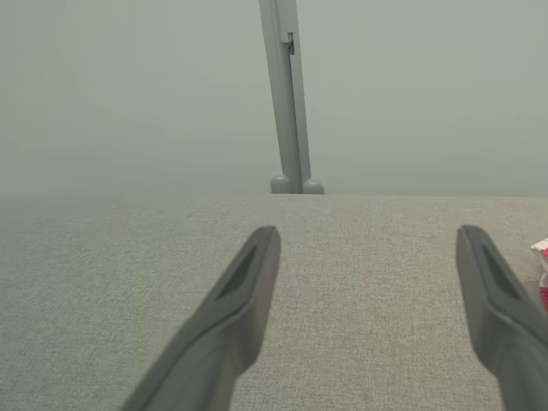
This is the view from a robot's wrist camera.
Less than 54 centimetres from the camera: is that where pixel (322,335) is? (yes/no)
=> yes
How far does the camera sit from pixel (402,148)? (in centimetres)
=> 75 centimetres
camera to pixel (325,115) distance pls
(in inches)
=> 30 inches
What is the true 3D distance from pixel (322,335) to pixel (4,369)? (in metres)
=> 0.21 metres
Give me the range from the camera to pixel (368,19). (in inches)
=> 26 inches
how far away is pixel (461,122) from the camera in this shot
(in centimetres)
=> 70 centimetres
